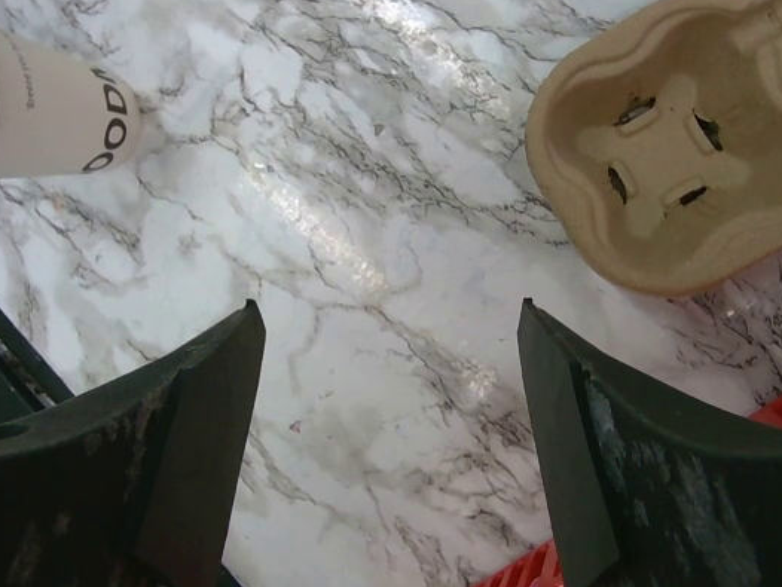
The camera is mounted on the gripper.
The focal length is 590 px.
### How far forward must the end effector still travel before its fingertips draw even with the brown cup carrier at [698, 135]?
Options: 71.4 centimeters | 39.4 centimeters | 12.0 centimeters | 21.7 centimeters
12.0 centimeters

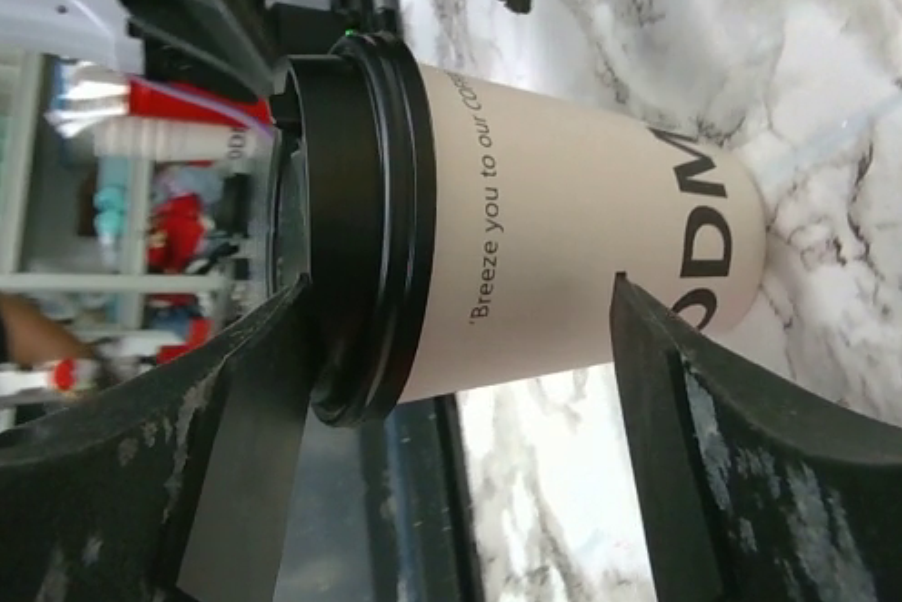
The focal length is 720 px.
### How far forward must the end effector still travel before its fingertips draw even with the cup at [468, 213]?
0.9 centimeters

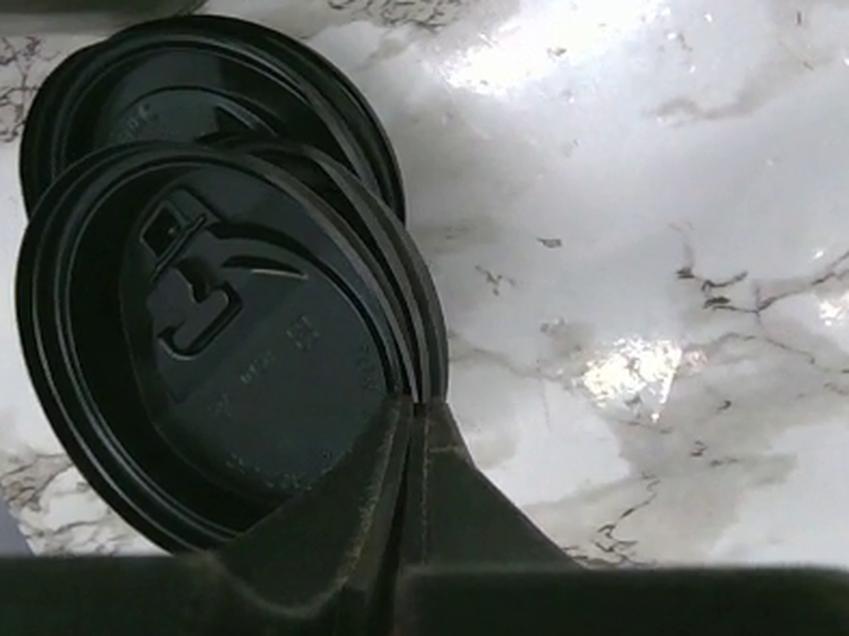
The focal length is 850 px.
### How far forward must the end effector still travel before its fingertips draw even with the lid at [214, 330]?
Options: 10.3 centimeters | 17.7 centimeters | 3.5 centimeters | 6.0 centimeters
3.5 centimeters

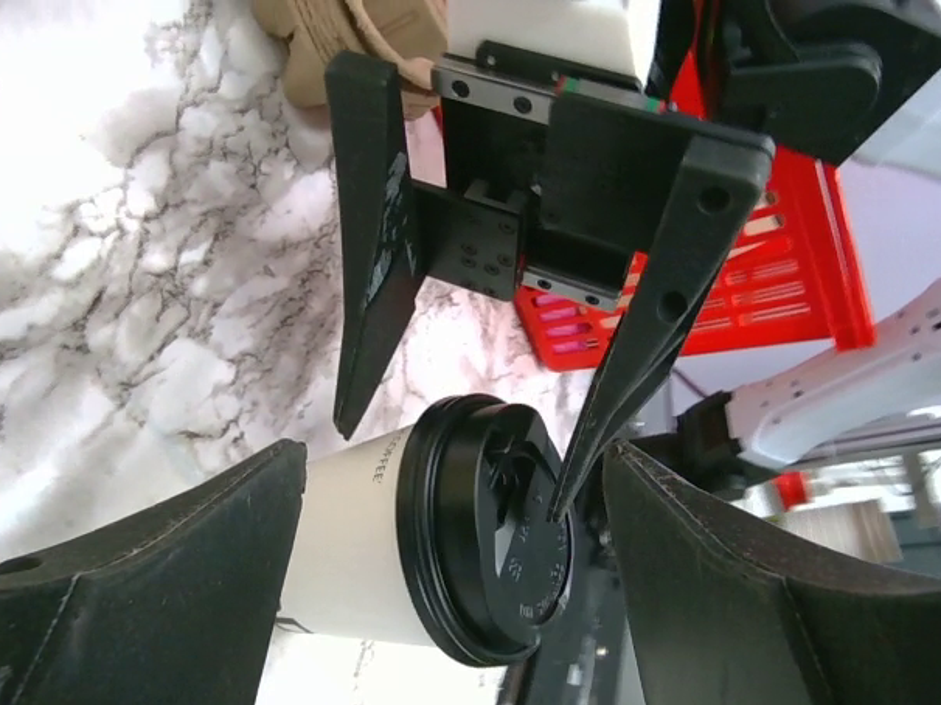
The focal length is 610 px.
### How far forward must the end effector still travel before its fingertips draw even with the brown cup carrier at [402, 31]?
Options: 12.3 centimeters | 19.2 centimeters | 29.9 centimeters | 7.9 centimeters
29.9 centimeters

